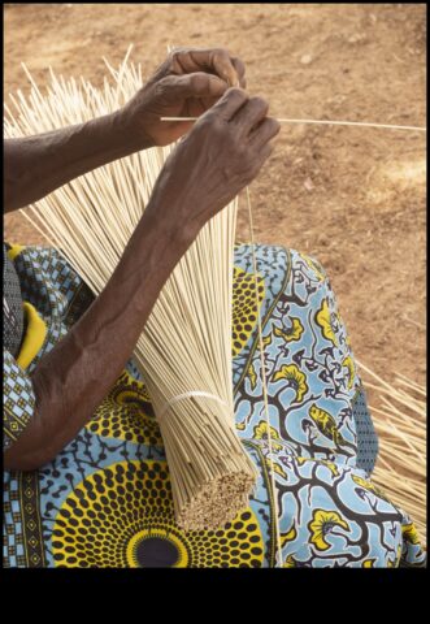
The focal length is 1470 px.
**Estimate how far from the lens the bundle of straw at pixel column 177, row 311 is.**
It's about 1.6 meters away.

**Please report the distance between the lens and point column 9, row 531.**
It's roughly 1.4 meters from the lens.

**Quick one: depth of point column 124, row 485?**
Its depth is about 1.4 meters.

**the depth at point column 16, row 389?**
1.3 meters, roughly.

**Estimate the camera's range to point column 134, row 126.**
Approximately 1.6 meters.

